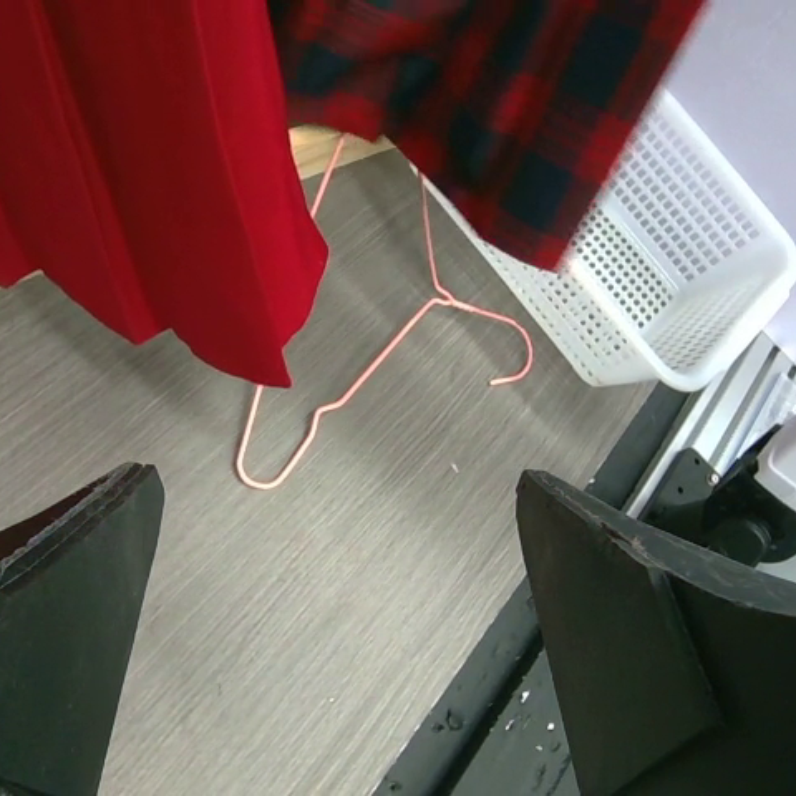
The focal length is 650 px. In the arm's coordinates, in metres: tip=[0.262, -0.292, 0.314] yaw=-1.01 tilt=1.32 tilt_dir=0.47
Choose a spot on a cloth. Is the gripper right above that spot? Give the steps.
Cloth: at (513, 100)
Spot straight below the gripper: (181, 616)
Offset right in the picture ≈ 0.145 m
Offset up in the picture ≈ 0.284 m
Picture right, in the arm's axes = (cos(yaw), sin(yaw)) = (cos(-1.01), sin(-1.01)) = (0.532, -0.847)
Picture up, in the arm's axes = (-sin(yaw), cos(yaw)) = (0.847, 0.532)
Move = offset right * picture right + offset up * picture up = 0.145 * (0.532, -0.847) + 0.284 * (0.847, 0.532) = (0.318, 0.028) m
Goal = tip + move = (0.262, -0.292) + (0.318, 0.028) = (0.580, -0.264) m
Length of the move = sqrt(0.318^2 + 0.028^2) = 0.319 m
Lined up (within 0.02 m)? 0.319 >= 0.02, so no
